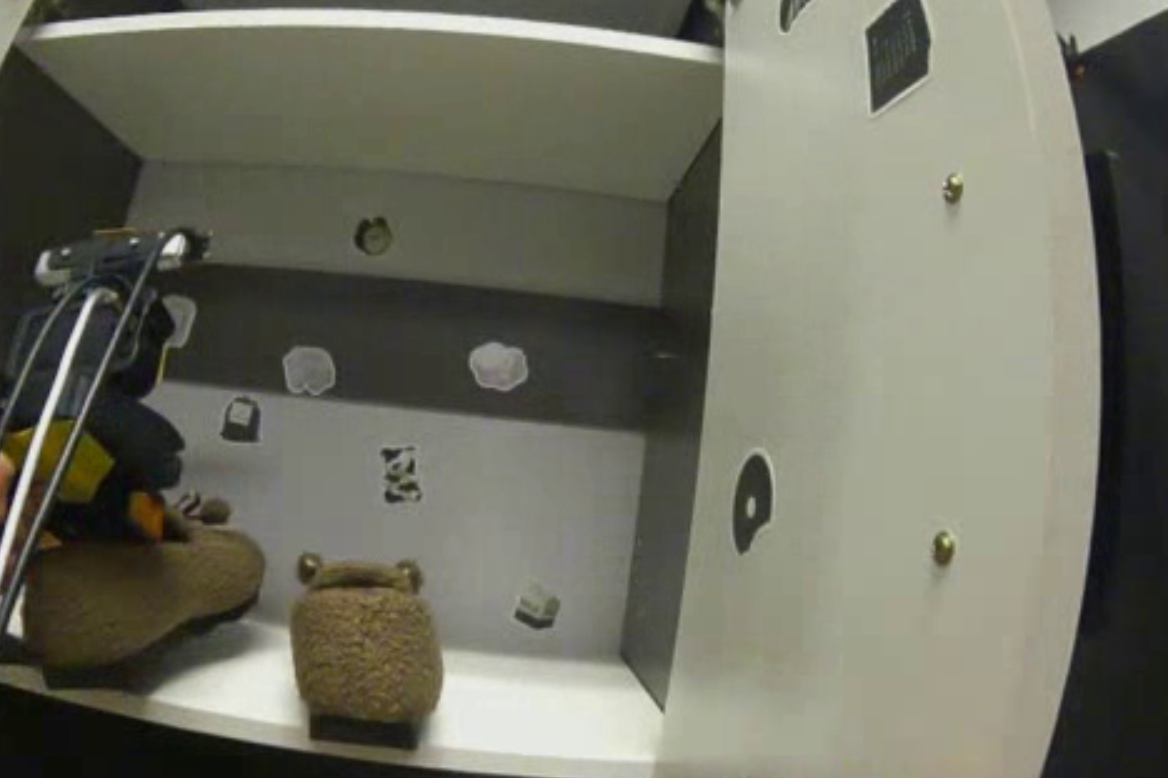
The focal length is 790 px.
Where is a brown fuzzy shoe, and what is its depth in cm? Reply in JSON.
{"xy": [361, 624], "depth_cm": 34.8}
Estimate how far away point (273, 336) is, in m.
0.685
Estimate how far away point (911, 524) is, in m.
0.179
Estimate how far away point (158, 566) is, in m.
0.402
